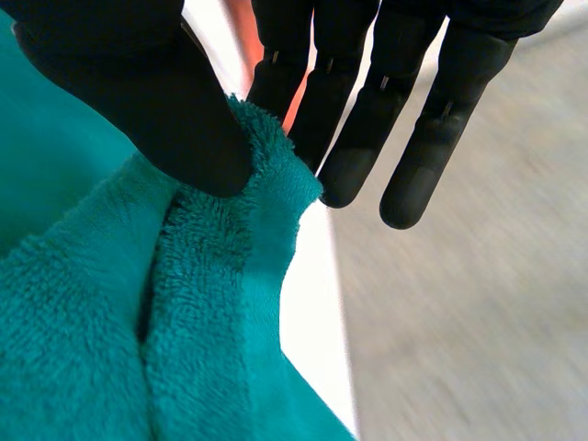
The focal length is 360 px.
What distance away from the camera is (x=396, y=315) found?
64.9 cm

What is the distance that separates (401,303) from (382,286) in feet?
0.16

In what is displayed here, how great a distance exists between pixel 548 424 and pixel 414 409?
17.6cm

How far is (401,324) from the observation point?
2.091ft

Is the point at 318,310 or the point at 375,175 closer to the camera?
the point at 318,310

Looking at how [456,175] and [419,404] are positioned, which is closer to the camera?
[419,404]

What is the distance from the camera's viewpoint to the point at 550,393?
1.669 ft

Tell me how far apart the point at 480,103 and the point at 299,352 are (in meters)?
0.66

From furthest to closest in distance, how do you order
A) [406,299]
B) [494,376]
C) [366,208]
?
[366,208] > [406,299] > [494,376]

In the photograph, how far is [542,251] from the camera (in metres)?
0.59

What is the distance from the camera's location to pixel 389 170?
795 mm

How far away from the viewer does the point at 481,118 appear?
75.7 cm

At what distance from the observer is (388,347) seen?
2.063 ft

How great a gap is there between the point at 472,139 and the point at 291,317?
1.826 ft

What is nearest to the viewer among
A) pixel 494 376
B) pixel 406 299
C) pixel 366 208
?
pixel 494 376

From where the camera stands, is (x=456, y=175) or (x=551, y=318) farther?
(x=456, y=175)

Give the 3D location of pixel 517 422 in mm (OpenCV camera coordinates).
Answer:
(323, 291, 510)

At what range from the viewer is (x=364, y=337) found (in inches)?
25.76

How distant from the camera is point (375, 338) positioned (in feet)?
2.12

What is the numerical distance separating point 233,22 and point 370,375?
24.07 inches

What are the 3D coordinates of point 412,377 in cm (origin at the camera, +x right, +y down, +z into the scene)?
(20.0, 26.3, 59.3)

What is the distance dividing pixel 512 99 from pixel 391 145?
0.842ft

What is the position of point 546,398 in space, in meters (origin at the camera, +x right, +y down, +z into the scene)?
(0.362, 0.257, 0.509)
